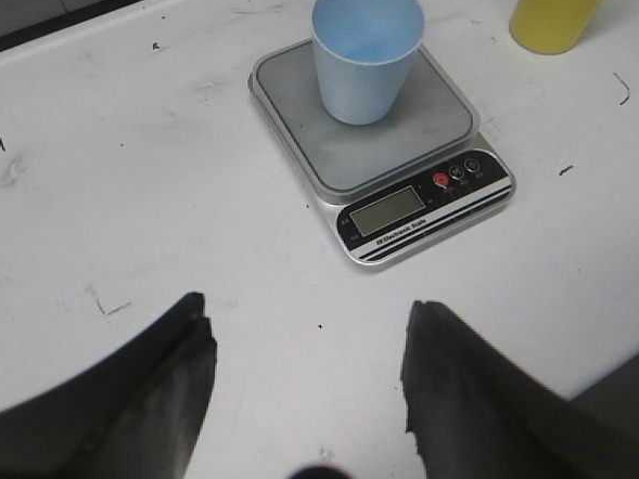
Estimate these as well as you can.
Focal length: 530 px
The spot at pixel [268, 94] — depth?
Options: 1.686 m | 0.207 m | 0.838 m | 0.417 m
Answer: 0.417 m
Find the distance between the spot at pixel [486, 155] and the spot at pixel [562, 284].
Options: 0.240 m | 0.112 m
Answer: 0.112 m
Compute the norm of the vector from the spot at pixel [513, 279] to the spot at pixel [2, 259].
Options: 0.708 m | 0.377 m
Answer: 0.377 m
